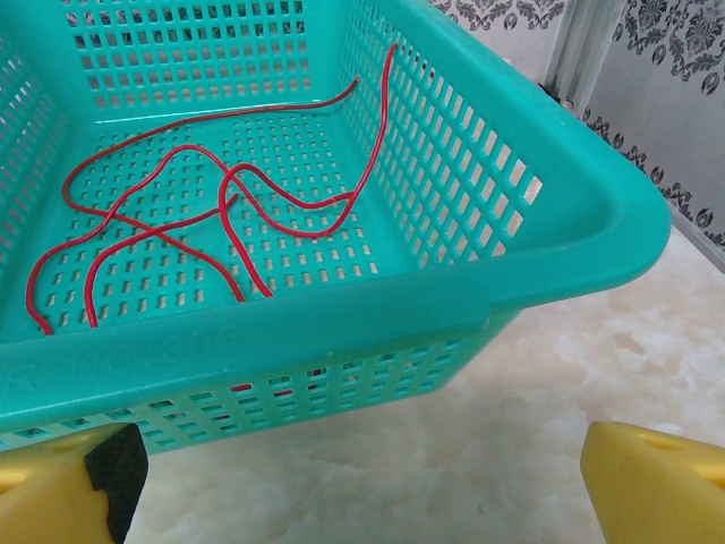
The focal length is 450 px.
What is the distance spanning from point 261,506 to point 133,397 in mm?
100

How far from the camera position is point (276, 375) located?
0.273 feet

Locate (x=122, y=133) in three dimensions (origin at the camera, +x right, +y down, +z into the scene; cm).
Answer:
(-18.0, -10.8, 33.2)

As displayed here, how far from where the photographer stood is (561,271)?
0.09 m

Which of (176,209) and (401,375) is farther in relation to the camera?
(176,209)

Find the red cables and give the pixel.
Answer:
(289, 203)

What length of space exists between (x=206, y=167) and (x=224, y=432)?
19.8cm

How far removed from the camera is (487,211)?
6.60 inches

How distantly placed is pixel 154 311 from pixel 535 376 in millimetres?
180

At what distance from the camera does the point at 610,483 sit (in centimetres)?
8.5

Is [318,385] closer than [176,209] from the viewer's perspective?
Yes

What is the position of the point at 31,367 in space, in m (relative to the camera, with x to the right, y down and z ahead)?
(-0.057, 0.016, 0.075)

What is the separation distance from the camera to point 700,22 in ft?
1.07

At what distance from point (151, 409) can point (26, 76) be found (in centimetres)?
28.3

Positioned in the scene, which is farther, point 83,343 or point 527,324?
point 527,324

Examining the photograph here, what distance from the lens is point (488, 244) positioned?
0.549 feet

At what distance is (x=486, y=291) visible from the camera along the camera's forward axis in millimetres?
90

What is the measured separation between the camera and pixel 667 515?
0.07 meters
